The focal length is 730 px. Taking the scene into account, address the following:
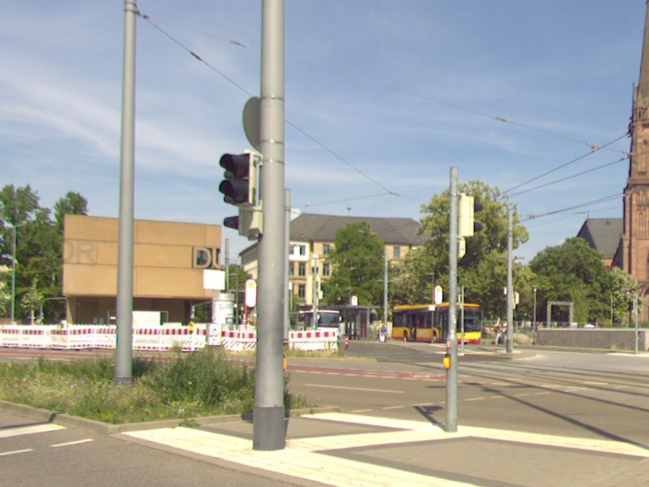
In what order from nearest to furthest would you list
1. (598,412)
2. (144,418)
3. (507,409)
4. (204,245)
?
1. (144,418)
2. (598,412)
3. (507,409)
4. (204,245)

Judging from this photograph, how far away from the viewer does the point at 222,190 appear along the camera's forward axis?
8045 millimetres

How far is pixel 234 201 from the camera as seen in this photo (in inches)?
319

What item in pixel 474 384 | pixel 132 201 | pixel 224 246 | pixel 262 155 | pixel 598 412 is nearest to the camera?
pixel 262 155

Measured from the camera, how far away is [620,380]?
19.3 meters

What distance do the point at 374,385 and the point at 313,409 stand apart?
6037 mm

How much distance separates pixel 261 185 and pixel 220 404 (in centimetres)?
466

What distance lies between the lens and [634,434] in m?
9.14

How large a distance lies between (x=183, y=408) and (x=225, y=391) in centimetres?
109

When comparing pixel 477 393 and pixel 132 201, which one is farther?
pixel 477 393

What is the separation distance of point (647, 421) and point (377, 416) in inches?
167

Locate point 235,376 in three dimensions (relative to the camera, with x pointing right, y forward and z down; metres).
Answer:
(-1.52, 13.00, 2.27)

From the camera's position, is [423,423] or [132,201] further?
[132,201]

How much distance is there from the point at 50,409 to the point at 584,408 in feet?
27.8

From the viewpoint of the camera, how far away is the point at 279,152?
831 cm

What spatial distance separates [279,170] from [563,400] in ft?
26.9

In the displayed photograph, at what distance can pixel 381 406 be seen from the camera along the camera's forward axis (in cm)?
1322

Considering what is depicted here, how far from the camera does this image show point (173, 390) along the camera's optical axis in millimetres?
11430

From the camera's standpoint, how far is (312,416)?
1156 cm

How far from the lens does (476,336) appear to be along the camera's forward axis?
162ft

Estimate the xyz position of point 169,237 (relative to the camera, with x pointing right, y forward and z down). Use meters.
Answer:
(-9.55, 48.65, -0.26)

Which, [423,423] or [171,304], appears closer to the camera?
[423,423]

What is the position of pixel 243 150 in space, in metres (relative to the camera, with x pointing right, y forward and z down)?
(-0.83, 8.17, -0.95)
